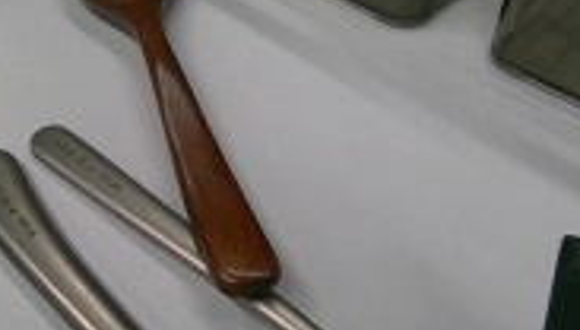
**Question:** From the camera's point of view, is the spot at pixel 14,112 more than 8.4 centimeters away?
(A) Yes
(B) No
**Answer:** A

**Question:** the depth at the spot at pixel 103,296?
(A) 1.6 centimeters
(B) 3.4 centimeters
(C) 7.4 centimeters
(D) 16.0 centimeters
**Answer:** D

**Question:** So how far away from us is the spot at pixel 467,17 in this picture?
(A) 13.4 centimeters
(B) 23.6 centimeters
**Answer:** B

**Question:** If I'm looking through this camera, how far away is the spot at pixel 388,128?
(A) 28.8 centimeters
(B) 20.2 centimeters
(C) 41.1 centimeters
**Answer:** B

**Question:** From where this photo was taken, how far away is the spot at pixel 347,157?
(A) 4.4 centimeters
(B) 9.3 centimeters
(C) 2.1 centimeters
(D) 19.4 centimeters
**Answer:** D

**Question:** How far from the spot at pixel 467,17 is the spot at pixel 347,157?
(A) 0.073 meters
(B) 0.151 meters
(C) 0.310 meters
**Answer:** A

